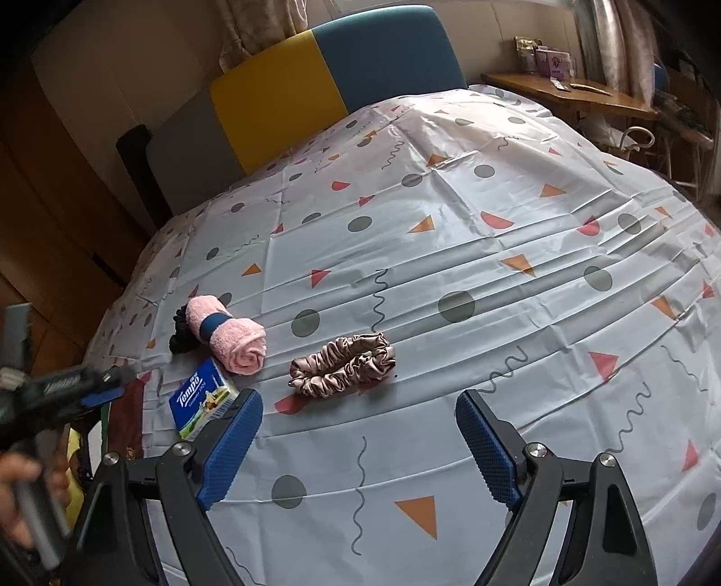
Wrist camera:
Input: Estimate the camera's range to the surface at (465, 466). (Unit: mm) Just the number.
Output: 147
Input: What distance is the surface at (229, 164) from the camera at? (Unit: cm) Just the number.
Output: 74.5
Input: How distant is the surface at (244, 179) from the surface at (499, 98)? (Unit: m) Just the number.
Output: 0.778
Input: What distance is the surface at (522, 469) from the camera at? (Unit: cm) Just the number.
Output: 6.2
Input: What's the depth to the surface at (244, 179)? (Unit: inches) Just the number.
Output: 29.4
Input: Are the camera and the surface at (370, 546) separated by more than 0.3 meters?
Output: No
